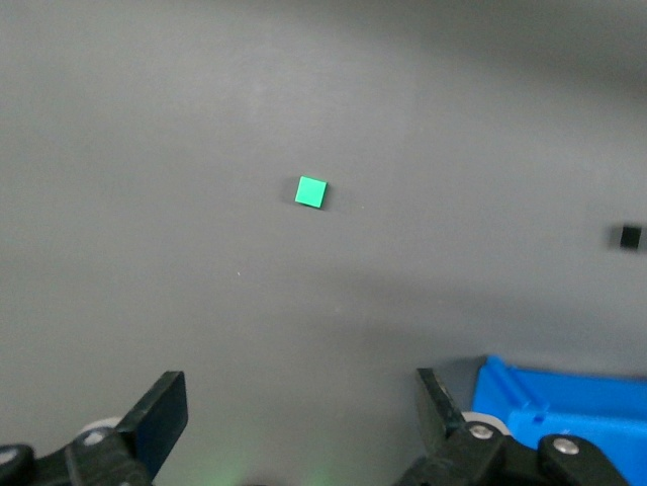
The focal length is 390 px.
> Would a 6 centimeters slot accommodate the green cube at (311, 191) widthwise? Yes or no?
Yes.
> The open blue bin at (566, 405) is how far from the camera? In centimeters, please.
50.8 centimeters.
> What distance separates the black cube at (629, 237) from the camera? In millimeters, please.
559 millimeters.
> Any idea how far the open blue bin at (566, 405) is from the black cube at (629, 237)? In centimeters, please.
25.7 centimeters.
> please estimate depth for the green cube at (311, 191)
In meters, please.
0.536 meters.
